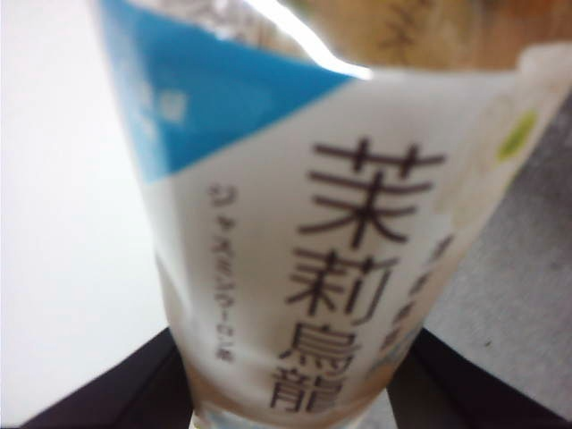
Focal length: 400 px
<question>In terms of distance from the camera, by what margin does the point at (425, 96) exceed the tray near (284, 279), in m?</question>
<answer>not found</answer>
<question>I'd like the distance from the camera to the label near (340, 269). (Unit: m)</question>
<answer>0.046 m</answer>
